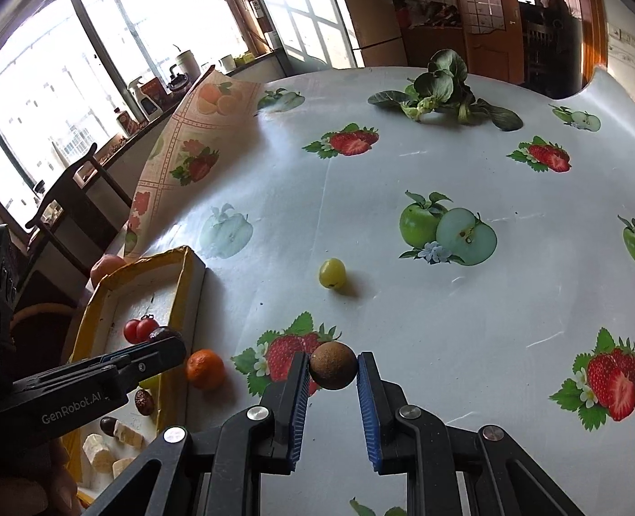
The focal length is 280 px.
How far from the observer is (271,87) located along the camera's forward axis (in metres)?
0.455

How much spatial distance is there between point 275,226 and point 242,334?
12.5cm

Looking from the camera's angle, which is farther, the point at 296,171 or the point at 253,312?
the point at 296,171

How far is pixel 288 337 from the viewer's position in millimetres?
224

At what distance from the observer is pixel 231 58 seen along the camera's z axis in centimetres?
122.6

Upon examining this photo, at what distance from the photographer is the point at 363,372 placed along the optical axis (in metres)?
0.102

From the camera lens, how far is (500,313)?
173 mm

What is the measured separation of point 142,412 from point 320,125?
1.351ft

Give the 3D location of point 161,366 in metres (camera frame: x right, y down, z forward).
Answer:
(-0.100, 0.065, 0.147)

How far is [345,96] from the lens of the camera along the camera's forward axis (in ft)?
1.286

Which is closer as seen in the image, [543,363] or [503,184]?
[543,363]

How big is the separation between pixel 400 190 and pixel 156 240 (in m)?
0.370

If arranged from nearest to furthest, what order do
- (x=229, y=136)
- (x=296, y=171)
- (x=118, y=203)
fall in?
(x=296, y=171) → (x=229, y=136) → (x=118, y=203)

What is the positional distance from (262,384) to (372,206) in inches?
7.65

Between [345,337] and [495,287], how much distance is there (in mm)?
128

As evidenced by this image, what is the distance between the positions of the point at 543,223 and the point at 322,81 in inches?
16.05

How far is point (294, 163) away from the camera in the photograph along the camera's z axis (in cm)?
34.2

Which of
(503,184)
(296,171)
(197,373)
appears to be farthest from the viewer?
(296,171)

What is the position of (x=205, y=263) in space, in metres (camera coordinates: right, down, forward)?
(-0.136, 0.004, 0.322)

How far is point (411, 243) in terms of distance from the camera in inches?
9.41

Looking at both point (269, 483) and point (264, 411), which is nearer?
point (264, 411)

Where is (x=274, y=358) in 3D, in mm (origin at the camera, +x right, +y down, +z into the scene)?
(-36, 81, 215)

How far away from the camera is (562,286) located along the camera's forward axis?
0.161 meters
